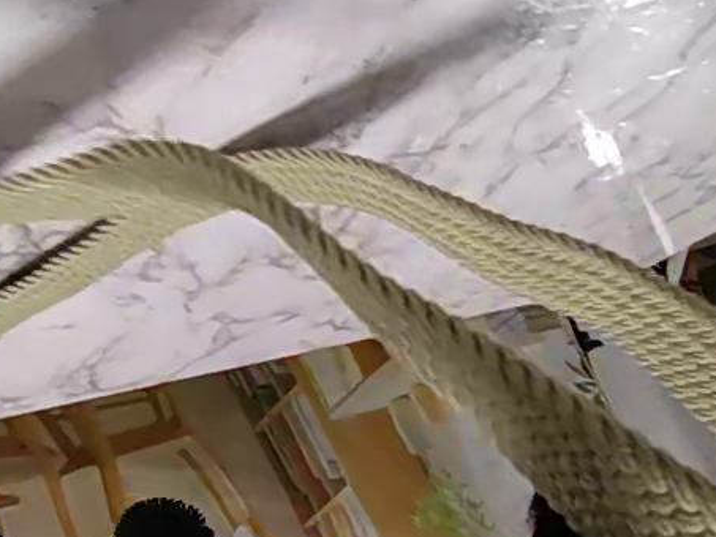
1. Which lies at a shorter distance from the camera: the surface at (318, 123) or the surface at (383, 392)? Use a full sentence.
Comparing the surface at (318, 123) with the surface at (383, 392), the nearer to the camera is the surface at (318, 123).
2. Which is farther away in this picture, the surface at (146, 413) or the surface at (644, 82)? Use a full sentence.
Checking the surface at (146, 413) against the surface at (644, 82), the farther from the camera turns out to be the surface at (146, 413).
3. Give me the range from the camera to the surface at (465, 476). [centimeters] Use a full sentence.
In camera coordinates, the surface at (465, 476) has a depth of 113.4 cm.
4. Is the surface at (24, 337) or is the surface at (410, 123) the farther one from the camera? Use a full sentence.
In terms of distance to the camera, between the surface at (24, 337) and the surface at (410, 123) the larger belongs to the surface at (24, 337).
